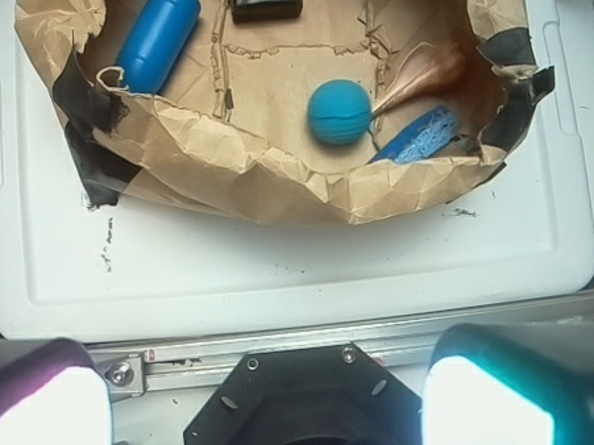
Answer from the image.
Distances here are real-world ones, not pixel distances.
**Find the distance between the point at (312, 149) and the point at (182, 277). Reply in plain English.**
Estimated: 12.6 centimetres.

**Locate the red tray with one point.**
I don't see the red tray anywhere in the frame.

**Where in the image do you see the crumpled brown paper nest, and how far from the camera (in cm)?**
(235, 159), 19.2 centimetres

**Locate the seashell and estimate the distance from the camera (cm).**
I can't find the seashell in this picture.

